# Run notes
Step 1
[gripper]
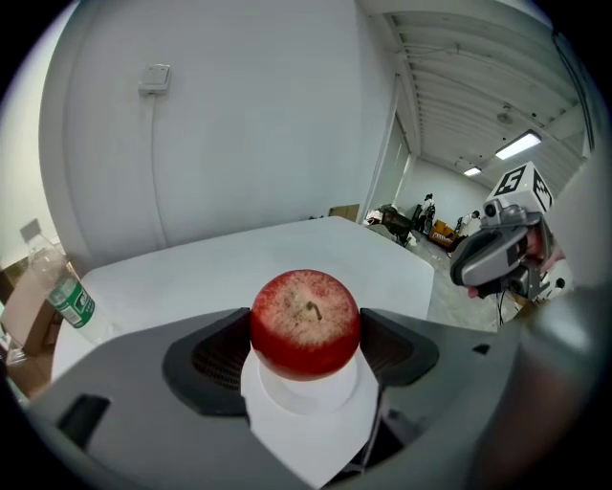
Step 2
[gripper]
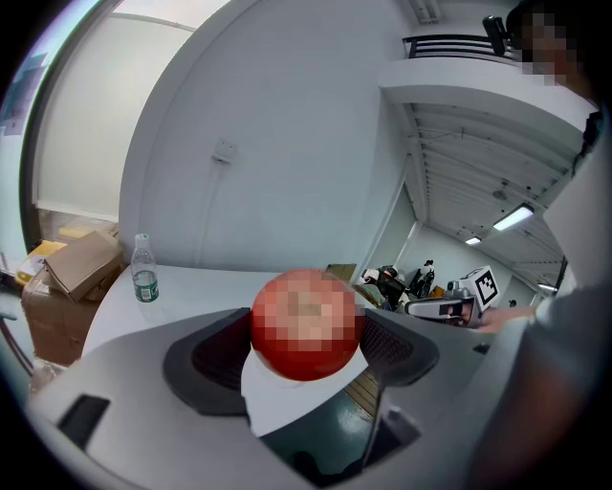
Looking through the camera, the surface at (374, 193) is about 135 cm away.
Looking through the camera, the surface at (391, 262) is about 432 cm away.
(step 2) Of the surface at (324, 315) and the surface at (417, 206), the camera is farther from the surface at (417, 206).
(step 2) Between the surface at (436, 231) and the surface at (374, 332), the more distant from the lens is the surface at (436, 231).
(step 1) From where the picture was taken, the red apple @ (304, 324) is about 7 cm away.
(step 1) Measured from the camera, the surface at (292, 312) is 7 cm away.
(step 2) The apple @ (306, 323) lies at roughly 7 cm from the camera.
